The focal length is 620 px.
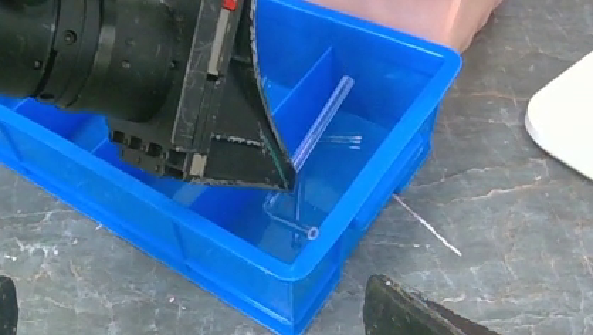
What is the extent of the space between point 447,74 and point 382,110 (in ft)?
0.247

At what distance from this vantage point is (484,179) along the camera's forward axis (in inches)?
17.96

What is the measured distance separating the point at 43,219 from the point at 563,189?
369 mm

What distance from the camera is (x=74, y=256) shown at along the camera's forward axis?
41.4cm

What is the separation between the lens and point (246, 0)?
28.8 cm

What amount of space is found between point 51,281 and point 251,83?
211 mm

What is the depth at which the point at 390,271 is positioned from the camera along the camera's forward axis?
1.337 ft

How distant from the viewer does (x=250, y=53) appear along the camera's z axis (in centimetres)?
29.9

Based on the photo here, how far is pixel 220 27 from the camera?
0.271 meters

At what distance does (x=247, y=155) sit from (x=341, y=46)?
158 mm

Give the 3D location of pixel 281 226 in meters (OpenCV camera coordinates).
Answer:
(-0.012, 0.041, 0.426)

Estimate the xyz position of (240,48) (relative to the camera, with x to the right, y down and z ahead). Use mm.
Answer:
(-28, -56, 297)

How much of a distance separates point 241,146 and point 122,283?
151mm

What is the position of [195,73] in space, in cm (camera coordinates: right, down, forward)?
(-4.4, -4.0, 26.3)

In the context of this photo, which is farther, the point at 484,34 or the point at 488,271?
the point at 484,34

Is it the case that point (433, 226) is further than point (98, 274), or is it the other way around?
point (433, 226)

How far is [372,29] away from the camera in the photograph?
1.407 ft

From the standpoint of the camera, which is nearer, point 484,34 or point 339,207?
point 339,207

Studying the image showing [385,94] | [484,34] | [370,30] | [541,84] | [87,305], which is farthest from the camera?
[484,34]

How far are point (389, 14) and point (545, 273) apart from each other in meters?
0.194

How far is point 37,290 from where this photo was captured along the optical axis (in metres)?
0.396

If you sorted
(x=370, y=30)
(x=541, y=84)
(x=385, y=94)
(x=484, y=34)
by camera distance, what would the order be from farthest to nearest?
(x=484, y=34) → (x=541, y=84) → (x=385, y=94) → (x=370, y=30)

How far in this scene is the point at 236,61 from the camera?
0.984 feet
